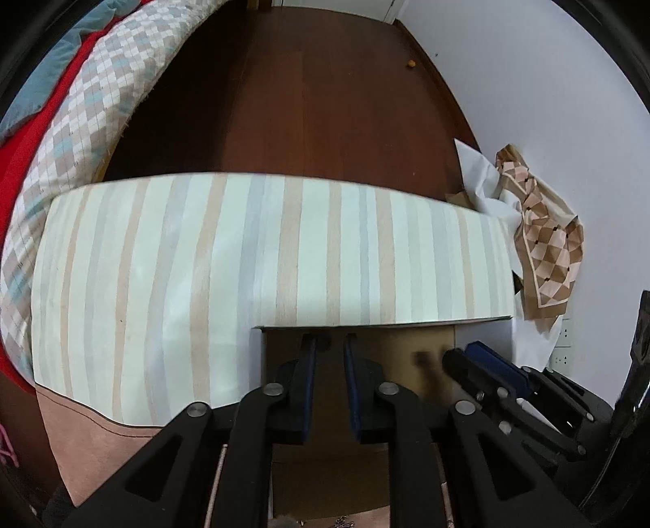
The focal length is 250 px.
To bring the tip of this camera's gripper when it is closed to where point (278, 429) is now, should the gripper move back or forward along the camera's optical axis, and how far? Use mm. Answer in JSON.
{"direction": "back", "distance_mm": 65}

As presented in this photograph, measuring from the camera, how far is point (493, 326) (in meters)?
0.16

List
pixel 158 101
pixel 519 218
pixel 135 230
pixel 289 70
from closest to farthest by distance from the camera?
pixel 135 230
pixel 519 218
pixel 158 101
pixel 289 70

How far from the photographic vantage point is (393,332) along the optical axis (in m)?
0.20

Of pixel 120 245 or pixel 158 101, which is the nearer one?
pixel 120 245

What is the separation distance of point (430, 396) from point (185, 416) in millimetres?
205

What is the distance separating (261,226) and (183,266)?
0.07 metres

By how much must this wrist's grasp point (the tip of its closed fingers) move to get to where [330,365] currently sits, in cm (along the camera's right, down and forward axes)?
(0.3, 3.4, 5.2)

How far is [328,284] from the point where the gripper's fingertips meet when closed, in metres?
0.07

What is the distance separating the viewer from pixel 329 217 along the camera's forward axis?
20.7cm

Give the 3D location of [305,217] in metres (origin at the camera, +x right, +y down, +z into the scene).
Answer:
(-0.018, -0.048, 0.202)

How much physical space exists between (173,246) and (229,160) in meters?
0.63

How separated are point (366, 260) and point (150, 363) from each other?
19.8 cm

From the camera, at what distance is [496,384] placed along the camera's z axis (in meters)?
0.11

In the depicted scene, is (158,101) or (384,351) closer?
(384,351)

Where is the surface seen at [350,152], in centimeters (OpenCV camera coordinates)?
(8.0, -41.5, 77.0)

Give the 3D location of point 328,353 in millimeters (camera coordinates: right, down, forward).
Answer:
(1, 59, 184)

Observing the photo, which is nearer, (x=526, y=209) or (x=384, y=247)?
(x=384, y=247)

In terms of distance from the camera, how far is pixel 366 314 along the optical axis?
0.20 m

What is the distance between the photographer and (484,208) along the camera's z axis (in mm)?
570

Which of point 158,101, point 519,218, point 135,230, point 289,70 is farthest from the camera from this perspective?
point 289,70

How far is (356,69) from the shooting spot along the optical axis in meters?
0.89

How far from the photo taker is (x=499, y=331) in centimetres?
15.8

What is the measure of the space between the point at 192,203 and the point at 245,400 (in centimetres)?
17.4

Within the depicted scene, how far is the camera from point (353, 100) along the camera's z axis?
0.83 m

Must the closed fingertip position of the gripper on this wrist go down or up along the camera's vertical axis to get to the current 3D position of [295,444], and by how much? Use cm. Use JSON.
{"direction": "down", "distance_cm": 2.0}

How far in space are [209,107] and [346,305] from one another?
0.93 m
